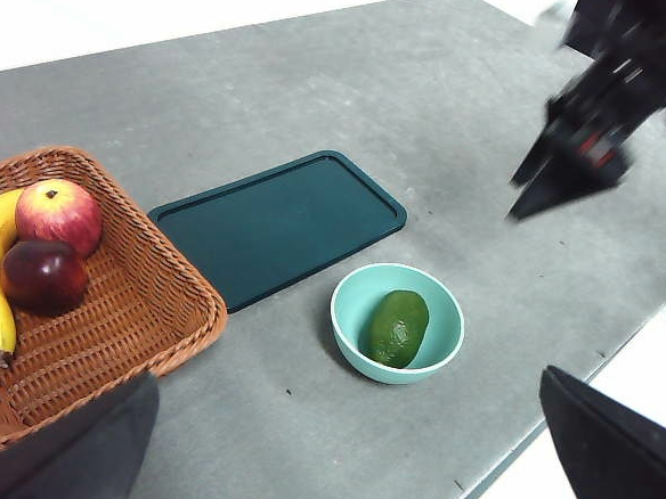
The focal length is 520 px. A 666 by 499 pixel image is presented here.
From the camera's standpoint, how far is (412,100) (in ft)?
2.685

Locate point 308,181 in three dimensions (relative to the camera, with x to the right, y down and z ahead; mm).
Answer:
(-30, -84, 646)

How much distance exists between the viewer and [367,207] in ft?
2.048

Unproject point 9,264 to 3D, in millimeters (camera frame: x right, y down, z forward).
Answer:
(-261, 13, 430)

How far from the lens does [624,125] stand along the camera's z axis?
0.364 m

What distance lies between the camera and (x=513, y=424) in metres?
0.454

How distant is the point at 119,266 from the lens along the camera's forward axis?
508mm

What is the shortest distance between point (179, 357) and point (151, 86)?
19.57 inches

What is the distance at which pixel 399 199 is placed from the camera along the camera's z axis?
0.648 m

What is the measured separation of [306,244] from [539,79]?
61.3 cm

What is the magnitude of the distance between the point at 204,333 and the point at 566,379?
0.339 metres

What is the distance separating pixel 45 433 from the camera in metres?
0.093

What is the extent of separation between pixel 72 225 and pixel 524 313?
0.448m

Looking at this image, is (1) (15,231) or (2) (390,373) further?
(1) (15,231)

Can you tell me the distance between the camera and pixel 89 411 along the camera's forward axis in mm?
101

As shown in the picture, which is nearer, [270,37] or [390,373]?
[390,373]

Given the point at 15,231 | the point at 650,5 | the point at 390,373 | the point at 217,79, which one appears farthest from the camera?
the point at 217,79

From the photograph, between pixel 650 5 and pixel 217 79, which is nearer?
pixel 650 5

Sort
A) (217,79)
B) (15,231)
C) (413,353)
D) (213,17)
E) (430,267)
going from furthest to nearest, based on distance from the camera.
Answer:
(213,17) → (217,79) → (430,267) → (15,231) → (413,353)

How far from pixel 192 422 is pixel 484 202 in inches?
17.37

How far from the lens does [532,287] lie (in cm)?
57.2

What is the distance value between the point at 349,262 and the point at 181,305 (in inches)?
7.47

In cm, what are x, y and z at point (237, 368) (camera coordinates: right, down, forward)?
(-8.4, 10.6, 46.1)
